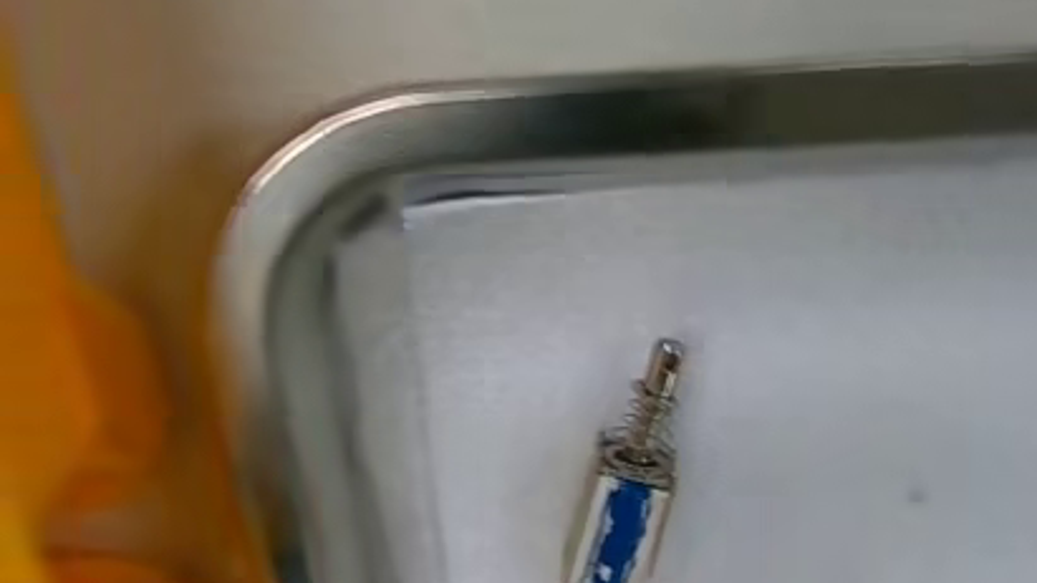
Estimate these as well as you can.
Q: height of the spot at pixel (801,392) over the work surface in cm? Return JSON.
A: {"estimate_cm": 0.0}
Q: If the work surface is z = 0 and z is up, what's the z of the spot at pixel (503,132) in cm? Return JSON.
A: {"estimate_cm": 2.5}
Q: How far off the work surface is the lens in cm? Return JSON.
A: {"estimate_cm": 17.3}
